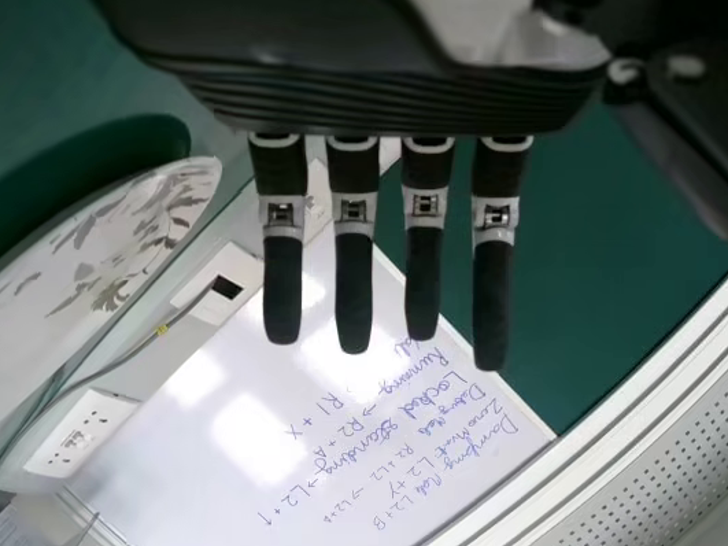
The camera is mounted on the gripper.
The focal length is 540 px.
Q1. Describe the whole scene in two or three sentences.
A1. Four dark robotic fingers with grey joints hang down from a black hand at the top of a tilted view. Behind them is a whiteboard with blue handwriting and bright reflections, set against a green surface. A pale curved object, a grey cable and white socket plates are on the left.

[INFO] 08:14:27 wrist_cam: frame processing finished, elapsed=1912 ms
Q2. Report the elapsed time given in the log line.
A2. 1912 ms

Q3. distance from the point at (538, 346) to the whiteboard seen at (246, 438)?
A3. 415 mm.

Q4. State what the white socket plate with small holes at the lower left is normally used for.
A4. It is used for plugging in electrical devices to get power.

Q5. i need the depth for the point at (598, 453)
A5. 697 mm.

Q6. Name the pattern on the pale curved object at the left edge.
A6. Grey-brown leaves or flowers

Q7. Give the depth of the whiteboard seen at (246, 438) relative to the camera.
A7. 717 mm.

